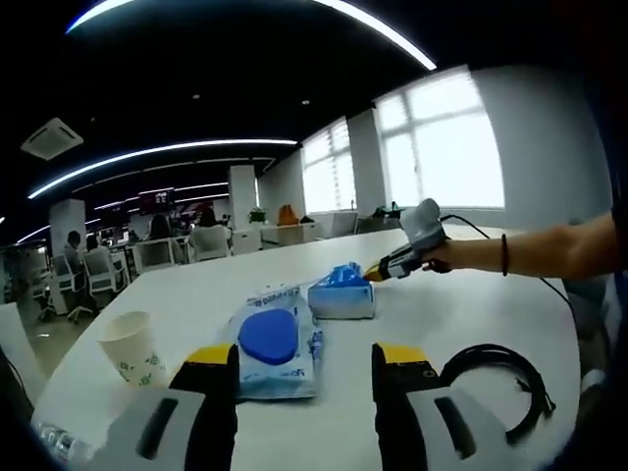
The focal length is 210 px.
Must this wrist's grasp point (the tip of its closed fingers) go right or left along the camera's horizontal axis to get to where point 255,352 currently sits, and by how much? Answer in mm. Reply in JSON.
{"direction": "left", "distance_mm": 63}

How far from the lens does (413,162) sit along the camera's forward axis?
2337 millimetres

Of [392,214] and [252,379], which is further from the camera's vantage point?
[392,214]

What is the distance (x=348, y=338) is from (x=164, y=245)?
246.8cm

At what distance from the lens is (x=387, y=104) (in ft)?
7.976

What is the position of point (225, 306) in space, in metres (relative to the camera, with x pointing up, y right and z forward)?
(-0.122, -0.179, 0.394)

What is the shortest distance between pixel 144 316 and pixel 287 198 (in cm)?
524.0

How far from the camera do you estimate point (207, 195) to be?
488.1 centimetres

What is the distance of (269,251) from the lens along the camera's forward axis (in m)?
0.997

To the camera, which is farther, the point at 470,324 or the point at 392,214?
the point at 392,214

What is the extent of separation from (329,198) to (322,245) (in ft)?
10.196

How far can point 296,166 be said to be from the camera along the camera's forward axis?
15.536 ft

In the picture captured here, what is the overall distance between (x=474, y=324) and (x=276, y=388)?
27.7 cm

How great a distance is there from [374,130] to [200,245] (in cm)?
294.5

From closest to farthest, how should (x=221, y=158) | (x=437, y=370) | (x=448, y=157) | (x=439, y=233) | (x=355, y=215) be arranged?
1. (x=437, y=370)
2. (x=439, y=233)
3. (x=448, y=157)
4. (x=355, y=215)
5. (x=221, y=158)

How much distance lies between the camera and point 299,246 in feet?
3.492

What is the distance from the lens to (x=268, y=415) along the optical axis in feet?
0.459

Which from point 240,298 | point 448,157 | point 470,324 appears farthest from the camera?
point 448,157

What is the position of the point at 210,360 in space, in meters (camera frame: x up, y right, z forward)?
(-0.053, -0.048, 0.080)

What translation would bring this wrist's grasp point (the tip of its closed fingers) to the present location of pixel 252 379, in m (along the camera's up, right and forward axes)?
(-0.078, -0.055, 0.044)

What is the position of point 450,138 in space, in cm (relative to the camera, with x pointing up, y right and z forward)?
(128.0, 163.4, 178.6)

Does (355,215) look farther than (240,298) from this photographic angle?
Yes

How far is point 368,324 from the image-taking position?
0.950 ft

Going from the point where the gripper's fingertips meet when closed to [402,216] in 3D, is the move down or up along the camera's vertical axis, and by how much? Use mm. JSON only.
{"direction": "up", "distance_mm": 105}

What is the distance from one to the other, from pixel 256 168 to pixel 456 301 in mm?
5809

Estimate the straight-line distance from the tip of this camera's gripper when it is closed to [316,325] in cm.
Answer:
15.5

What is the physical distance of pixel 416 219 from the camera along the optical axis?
309 mm
